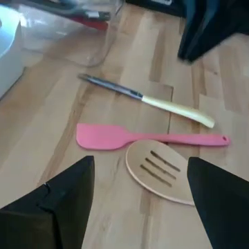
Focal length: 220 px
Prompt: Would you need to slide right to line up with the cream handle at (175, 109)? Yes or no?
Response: Yes

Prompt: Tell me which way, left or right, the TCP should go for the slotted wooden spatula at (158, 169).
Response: Right for the slotted wooden spatula at (158, 169).

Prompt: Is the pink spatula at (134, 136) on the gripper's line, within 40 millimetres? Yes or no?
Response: No

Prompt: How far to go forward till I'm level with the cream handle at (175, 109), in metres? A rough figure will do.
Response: Around 0.22 metres to go.

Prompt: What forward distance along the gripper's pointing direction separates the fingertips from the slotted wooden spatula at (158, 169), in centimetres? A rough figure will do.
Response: That'd be 13 centimetres.

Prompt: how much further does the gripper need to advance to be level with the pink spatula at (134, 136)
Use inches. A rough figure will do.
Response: About 7 inches.

